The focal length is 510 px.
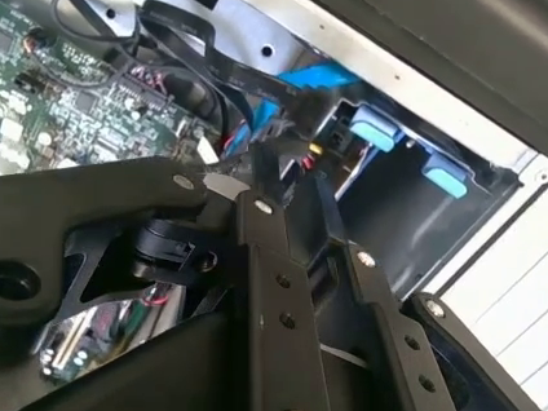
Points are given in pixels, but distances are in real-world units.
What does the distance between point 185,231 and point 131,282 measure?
0.049 feet

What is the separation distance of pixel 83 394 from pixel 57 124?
0.303 metres

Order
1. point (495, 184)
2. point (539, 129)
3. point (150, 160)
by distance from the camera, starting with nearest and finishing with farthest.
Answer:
1. point (150, 160)
2. point (539, 129)
3. point (495, 184)

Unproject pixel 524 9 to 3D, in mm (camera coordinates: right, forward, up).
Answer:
(74, 152, 58)

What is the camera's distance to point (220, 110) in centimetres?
32.5

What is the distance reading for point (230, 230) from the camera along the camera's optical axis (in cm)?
11.3

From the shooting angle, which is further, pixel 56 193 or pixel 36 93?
pixel 36 93

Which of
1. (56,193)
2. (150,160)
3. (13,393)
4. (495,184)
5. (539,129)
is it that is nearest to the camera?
(13,393)

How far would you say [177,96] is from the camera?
325 mm

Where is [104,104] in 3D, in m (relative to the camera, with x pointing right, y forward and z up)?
(-0.108, 0.324, 0.065)

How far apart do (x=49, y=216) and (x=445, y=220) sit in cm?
17.4

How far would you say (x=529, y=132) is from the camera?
16.4 cm

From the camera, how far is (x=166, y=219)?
0.336 feet

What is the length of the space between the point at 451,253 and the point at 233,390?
0.466 feet

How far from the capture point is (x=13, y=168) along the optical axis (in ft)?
1.145

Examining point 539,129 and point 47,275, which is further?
point 539,129

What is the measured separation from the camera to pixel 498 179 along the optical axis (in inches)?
7.29

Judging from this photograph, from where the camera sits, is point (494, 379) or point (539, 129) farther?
point (539, 129)

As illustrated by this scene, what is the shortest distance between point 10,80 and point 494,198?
0.292 meters

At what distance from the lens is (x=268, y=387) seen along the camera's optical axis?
70 millimetres

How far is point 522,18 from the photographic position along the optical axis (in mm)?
152

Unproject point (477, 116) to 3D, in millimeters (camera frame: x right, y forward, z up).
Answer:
(65, 163, 28)

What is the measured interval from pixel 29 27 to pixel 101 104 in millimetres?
61
